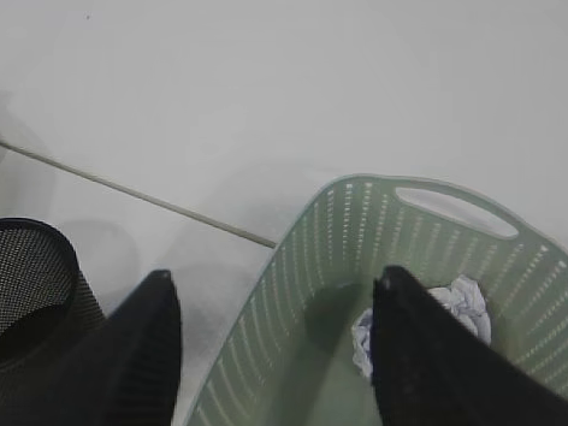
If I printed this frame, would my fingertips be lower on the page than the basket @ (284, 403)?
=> no
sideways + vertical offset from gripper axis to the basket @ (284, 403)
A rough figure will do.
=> right 1 centimetre, then down 20 centimetres
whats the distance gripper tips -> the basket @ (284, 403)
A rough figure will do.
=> 25 centimetres
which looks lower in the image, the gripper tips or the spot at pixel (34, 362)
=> the spot at pixel (34, 362)
